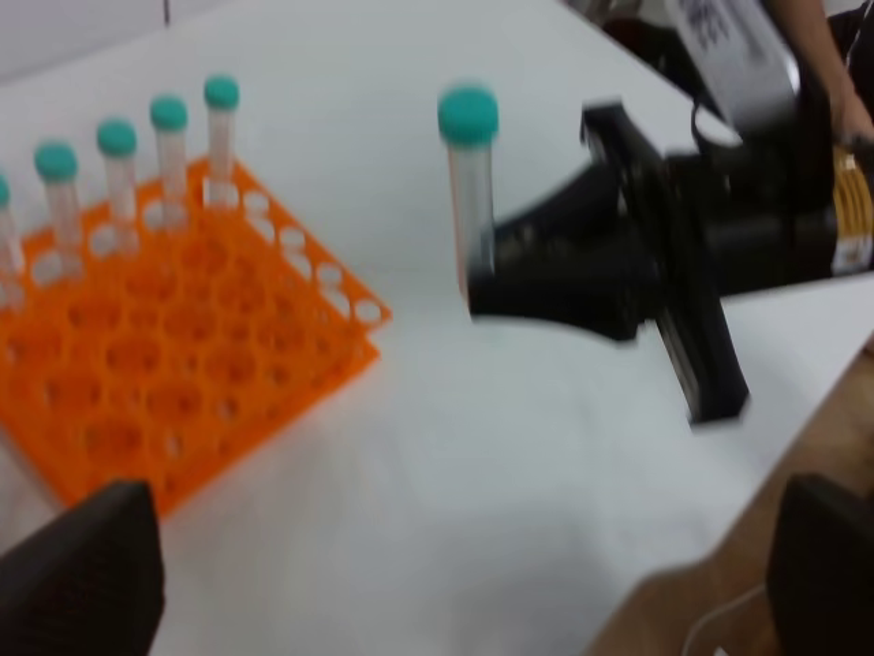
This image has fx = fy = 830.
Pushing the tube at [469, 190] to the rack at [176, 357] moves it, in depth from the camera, farther
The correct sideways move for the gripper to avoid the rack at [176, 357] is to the right.
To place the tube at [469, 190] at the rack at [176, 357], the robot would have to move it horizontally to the left in the image.
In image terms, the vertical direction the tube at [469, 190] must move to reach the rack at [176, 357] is down.
